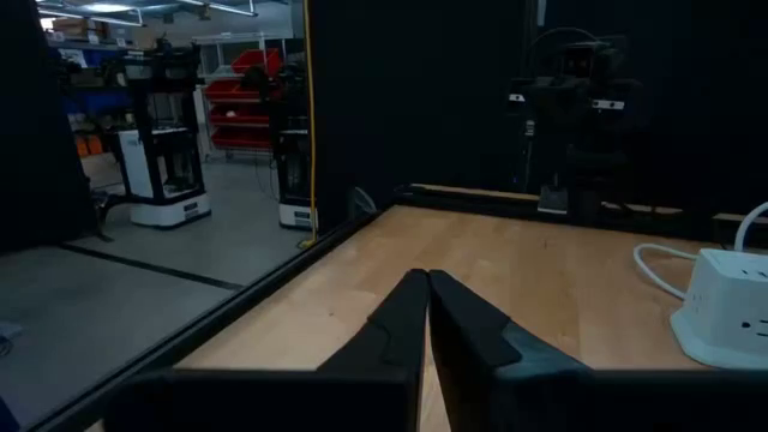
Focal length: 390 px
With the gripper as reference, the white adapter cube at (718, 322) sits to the right.
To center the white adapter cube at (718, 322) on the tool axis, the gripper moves 11.3 inches to the right and 5.9 inches down.
